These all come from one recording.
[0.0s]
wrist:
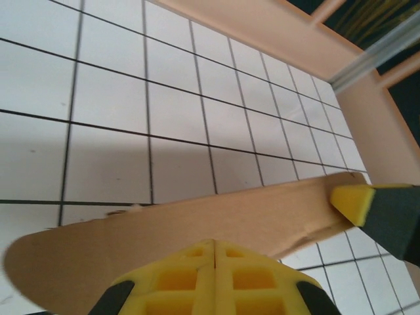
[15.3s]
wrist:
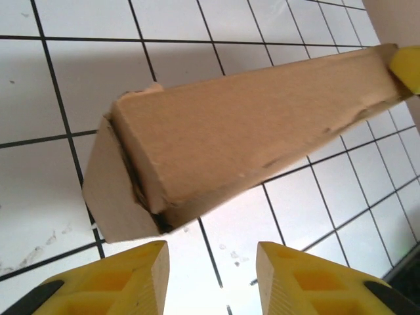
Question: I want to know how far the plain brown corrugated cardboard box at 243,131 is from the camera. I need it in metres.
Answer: 0.117

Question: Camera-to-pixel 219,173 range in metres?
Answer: 0.101

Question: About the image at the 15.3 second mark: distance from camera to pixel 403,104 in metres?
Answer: 0.585

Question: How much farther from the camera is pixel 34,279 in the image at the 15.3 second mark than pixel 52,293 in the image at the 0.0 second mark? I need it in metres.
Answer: 0.082

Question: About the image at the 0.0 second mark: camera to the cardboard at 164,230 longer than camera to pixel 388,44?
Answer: No

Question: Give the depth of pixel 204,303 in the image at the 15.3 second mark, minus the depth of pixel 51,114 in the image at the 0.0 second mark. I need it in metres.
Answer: -0.049

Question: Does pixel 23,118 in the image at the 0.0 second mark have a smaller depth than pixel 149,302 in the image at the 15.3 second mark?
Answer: No

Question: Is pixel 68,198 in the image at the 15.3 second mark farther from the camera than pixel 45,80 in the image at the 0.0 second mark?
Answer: No

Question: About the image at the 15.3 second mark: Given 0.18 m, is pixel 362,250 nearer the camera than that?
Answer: No

